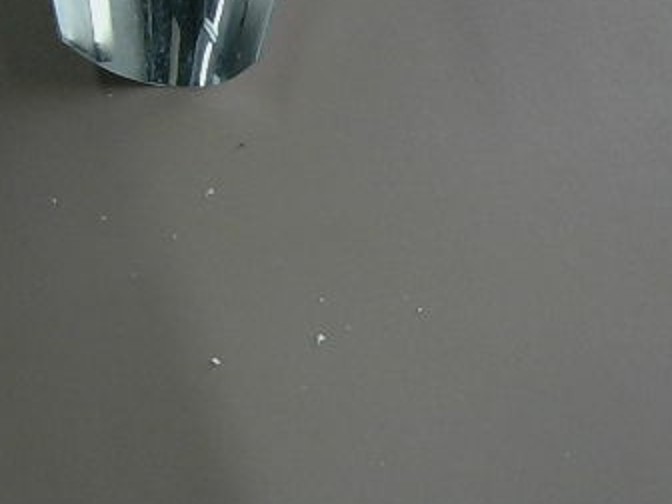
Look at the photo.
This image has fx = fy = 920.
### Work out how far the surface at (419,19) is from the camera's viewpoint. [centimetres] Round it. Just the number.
33

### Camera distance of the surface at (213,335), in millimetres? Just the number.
352

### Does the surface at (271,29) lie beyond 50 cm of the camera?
No.

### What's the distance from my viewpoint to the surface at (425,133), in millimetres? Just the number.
338

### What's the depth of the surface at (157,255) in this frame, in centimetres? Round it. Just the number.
35

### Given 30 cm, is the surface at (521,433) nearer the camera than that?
No.

